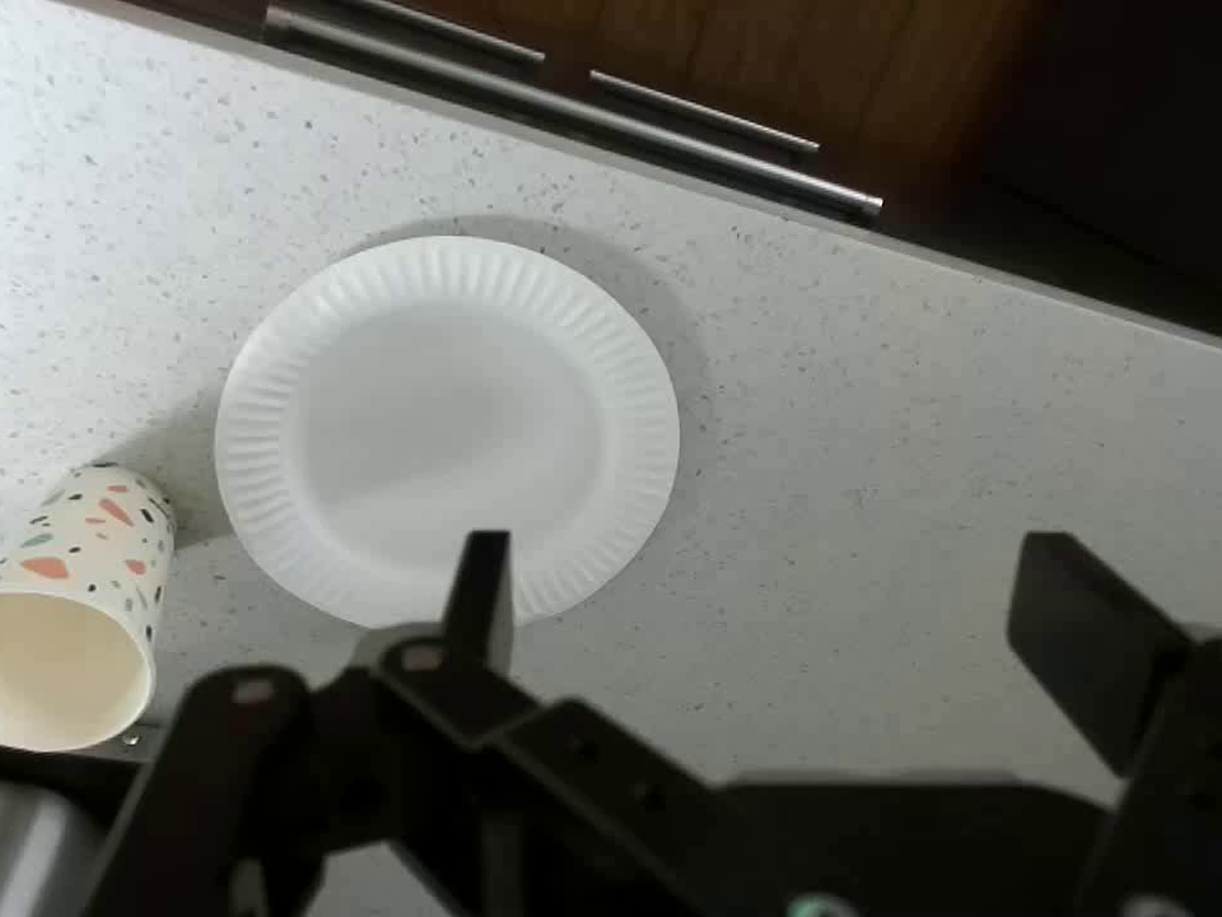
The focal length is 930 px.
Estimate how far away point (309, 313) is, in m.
0.414
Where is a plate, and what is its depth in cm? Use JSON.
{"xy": [448, 422], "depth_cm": 46.1}
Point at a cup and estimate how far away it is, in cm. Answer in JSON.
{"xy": [87, 554], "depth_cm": 38.5}
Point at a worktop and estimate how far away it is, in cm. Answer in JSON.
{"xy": [843, 460], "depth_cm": 51.1}
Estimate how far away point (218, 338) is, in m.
0.426
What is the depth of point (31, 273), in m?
0.399
